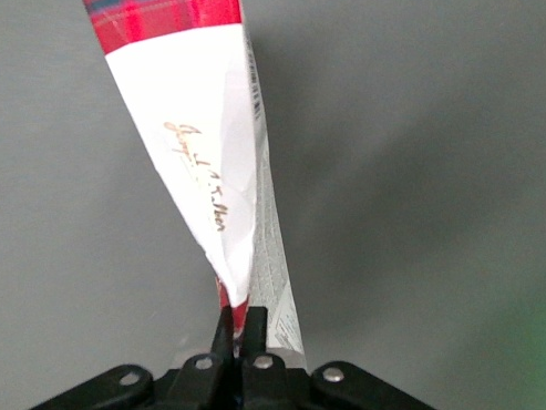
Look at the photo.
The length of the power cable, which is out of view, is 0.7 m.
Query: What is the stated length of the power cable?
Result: The stated length of the power cable is 0.7 m.
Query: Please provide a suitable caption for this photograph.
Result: A black gripper holds the pinched end of a white package with red tartan trim against a plain background.
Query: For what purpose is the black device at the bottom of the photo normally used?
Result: It is normally used for gripping and holding objects.
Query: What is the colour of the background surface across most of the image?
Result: The background surface is grey.
Query: Looking from the camera, how much further away is point x=71, y=370 than point x=158, y=166 in cm? Just the number.
Result: 17.7
Query: Give me the depth of point x=110, y=345. Use cm. Just the number.
Result: 31.2
Query: How far away from the viewer does the spot at x=193, y=129 sit in cm? Just the number.
Result: 13.4
